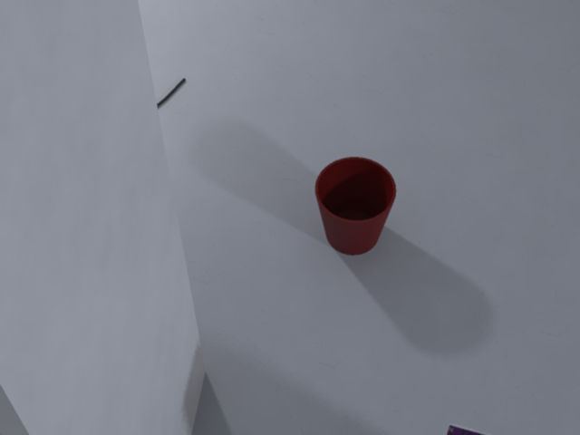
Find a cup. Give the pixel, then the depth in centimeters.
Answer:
(354, 200), 122.5 centimeters

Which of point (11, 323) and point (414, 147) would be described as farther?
point (414, 147)

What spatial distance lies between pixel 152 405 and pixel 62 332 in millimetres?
292

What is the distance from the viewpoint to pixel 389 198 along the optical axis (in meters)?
1.169

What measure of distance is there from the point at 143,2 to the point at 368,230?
0.525 meters

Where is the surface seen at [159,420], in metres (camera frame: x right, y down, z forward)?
(-0.115, 0.179, 0.905)

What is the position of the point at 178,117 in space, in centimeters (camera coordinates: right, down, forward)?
(-14.5, -13.0, 132.8)

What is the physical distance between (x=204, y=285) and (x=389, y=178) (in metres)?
0.246

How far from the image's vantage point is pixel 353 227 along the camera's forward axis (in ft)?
3.725

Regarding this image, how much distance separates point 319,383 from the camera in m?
1.116

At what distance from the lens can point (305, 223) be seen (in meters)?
1.233

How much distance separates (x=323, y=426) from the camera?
1.088 metres

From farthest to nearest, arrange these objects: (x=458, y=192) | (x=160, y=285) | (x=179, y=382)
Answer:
(x=458, y=192) → (x=179, y=382) → (x=160, y=285)

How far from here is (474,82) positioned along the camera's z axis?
53.35 inches

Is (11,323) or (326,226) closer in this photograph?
(11,323)

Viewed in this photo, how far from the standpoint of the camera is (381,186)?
118.3 cm

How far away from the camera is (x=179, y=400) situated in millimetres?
993

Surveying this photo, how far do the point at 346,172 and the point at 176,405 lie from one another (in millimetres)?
359
